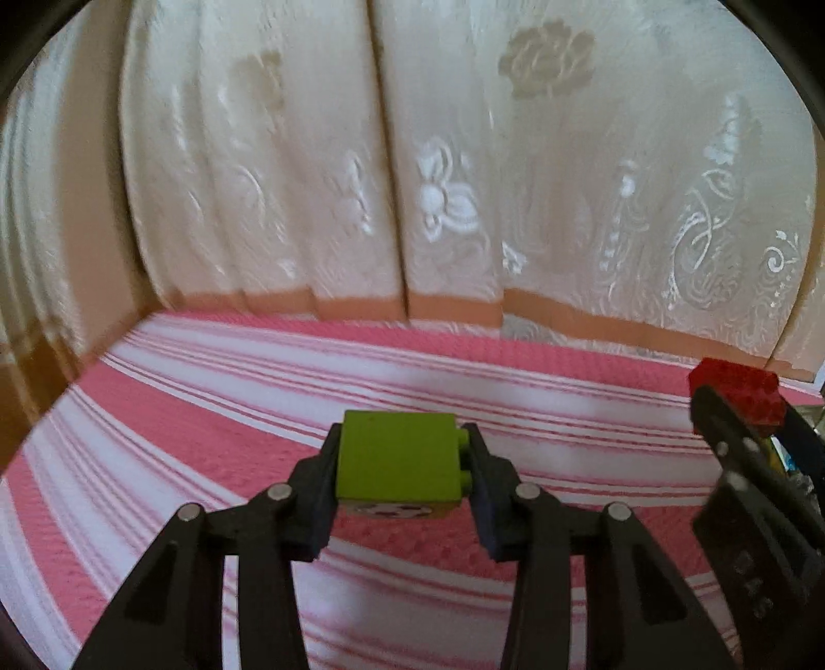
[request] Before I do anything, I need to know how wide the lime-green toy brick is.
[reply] Roughly 0.037 meters
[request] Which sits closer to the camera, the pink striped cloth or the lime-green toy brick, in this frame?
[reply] The lime-green toy brick
